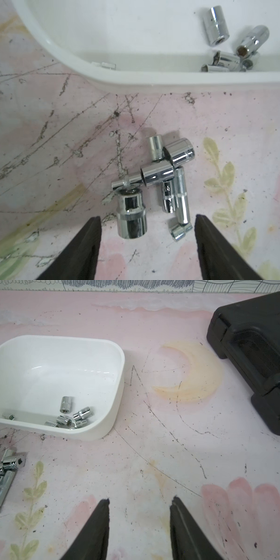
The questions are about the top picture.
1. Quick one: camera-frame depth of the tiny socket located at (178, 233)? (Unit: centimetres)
approx. 13.5 centimetres
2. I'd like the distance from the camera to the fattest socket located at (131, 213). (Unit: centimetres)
approx. 11.8 centimetres
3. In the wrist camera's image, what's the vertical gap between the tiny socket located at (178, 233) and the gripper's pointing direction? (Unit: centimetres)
down 4.3 centimetres
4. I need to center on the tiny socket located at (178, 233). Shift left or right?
right
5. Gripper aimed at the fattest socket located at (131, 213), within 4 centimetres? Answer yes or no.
yes
